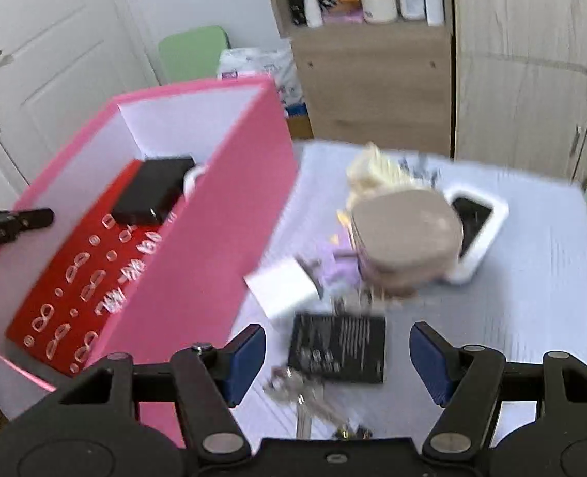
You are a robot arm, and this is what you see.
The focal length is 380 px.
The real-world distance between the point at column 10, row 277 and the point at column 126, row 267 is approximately 119 millimeters.
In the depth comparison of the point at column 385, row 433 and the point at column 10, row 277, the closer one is the point at column 385, row 433.
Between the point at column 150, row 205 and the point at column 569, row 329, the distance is 370 millimeters.
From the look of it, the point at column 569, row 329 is 217 millimeters from the camera.
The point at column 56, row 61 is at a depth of 1147 millimeters.
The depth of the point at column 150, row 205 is 351 millimeters.
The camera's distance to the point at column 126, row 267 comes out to 324 millimeters.
